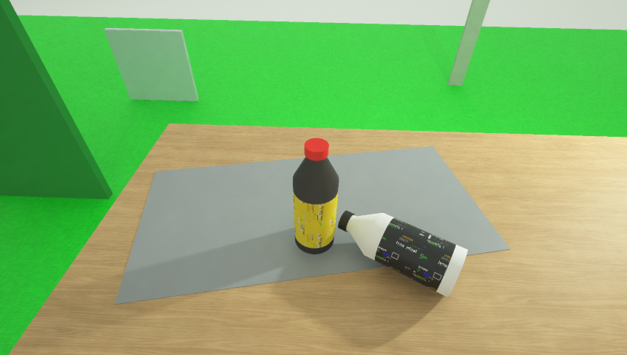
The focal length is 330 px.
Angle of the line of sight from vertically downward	49°
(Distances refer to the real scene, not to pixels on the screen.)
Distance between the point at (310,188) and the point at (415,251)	16.0 cm
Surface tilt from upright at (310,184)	27°
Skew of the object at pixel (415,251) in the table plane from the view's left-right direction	33°
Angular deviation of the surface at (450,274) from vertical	41°
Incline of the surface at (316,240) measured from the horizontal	90°
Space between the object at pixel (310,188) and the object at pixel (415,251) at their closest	0.4 cm
